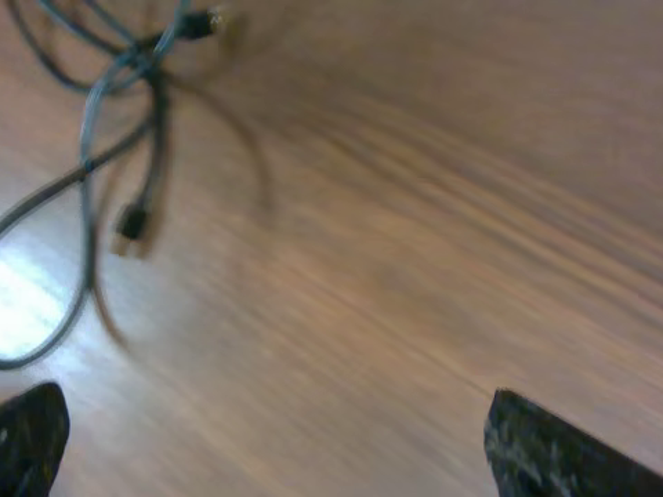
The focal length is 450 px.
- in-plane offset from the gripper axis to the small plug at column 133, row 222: 3.7 inches left, 1.2 inches down
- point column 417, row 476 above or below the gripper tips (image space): below
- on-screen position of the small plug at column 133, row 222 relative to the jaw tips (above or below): above
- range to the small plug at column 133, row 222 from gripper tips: 8.3 inches
